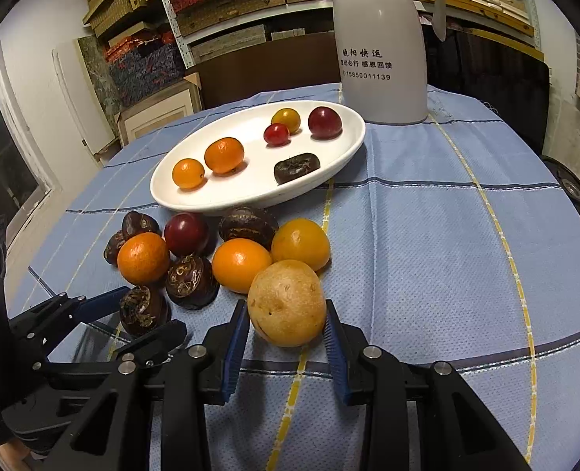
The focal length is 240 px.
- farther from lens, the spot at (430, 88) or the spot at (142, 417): The spot at (430, 88).
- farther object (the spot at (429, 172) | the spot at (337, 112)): The spot at (337, 112).
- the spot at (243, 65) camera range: 91.5 cm.
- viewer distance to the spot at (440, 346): 10.7 cm.
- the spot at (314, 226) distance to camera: 15.0 cm.
